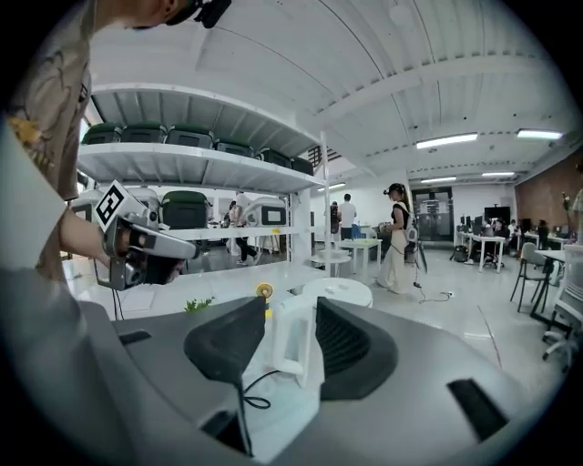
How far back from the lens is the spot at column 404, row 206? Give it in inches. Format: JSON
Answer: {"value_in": 62.8}
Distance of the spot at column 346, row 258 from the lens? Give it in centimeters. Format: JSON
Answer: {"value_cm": 149.7}
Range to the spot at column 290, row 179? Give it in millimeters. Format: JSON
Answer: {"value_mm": 1095}
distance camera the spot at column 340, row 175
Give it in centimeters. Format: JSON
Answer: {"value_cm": 430.9}
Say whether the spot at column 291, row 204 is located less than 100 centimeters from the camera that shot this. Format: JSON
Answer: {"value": false}
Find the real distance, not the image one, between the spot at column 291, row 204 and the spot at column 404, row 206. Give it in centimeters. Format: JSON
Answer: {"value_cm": 159.2}
